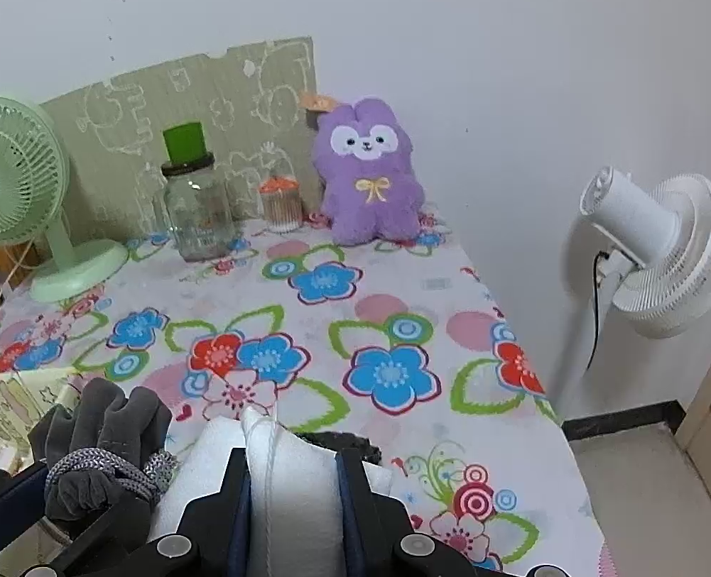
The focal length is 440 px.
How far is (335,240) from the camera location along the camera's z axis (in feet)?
1.916

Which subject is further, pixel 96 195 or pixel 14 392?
pixel 96 195

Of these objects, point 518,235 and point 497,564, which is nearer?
point 497,564

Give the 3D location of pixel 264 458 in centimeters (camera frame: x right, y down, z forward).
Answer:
(-2.4, 4.5, 10.9)

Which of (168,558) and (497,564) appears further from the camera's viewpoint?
(497,564)

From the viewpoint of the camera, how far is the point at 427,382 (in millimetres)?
354

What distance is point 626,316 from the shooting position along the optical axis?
624mm

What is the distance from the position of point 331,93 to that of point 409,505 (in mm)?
575

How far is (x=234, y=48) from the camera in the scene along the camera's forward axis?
57.1cm

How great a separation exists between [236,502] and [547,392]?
1044mm

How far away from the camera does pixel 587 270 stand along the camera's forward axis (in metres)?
0.816

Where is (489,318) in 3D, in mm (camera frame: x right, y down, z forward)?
(136, 27, 430)

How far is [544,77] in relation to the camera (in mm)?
625

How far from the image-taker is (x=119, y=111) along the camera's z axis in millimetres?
589

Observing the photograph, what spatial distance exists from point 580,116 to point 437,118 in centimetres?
27.1

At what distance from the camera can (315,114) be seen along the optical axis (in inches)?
24.94

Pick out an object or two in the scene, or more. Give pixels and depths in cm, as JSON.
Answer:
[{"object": "white floor fan", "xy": [652, 257], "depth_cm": 58.1}]

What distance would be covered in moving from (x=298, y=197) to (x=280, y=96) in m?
0.164
